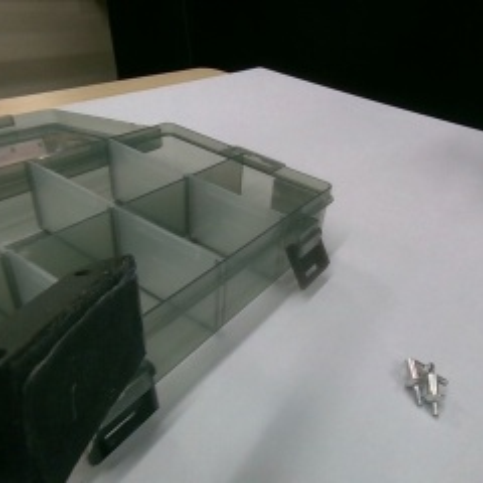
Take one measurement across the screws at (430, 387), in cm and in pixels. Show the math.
True size ≈ 1.7 cm
Edge pixels: (407, 387), (445, 387)
Size in the image = 445 − 407 = 38 px
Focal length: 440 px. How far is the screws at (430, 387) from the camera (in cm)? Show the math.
Distance = focal length × true size ÷ size in the image = 440 × 1.7 ÷ 38 = 19.7 cm
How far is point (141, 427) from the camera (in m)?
0.156
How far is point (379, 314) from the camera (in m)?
0.227
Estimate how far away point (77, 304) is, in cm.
6.8
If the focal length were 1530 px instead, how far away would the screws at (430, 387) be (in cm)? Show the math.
Distance = focal length × true size ÷ size in the image = 1530 × 1.7 ÷ 38 = 68.4 cm
